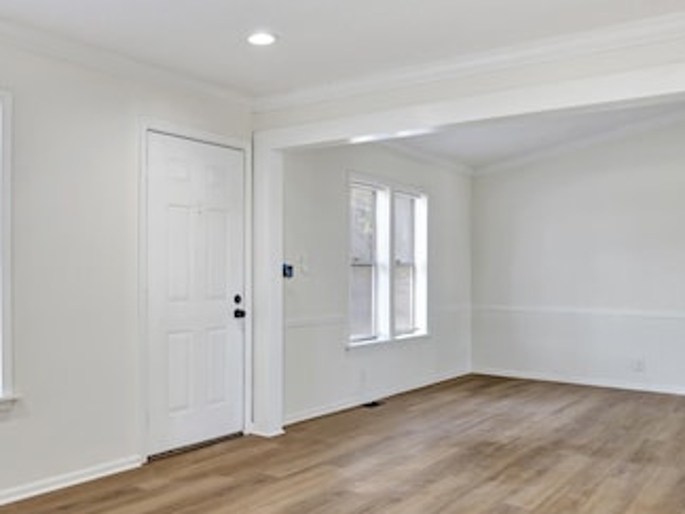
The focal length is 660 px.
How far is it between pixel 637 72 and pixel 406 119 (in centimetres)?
131

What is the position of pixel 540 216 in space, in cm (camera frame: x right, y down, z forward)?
(229, -46, 825)

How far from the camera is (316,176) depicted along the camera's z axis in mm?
5805

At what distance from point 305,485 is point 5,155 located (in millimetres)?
2508

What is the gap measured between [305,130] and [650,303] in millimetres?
4659

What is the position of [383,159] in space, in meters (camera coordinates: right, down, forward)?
(0.38, -0.95, 6.75)

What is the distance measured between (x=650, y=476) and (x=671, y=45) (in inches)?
100

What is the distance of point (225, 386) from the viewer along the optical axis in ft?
15.9

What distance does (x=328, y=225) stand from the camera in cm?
595

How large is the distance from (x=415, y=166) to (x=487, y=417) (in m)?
2.83

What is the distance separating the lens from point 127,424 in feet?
13.1

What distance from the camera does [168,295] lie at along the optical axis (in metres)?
4.35

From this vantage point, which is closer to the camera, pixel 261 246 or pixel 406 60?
pixel 406 60

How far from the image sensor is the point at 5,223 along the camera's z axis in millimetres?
3292

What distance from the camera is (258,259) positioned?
5.05 m

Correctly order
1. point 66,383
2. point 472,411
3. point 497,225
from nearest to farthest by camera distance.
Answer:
point 66,383, point 472,411, point 497,225

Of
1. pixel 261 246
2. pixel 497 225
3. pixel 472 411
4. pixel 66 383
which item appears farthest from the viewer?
pixel 497 225

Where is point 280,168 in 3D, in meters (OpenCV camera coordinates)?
(-0.50, -0.68, 5.09)

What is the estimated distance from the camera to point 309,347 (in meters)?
5.68

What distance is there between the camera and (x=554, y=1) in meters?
3.41

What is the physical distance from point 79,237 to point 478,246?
5.91 metres

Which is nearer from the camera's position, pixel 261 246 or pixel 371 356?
pixel 261 246

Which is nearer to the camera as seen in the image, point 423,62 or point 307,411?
point 423,62
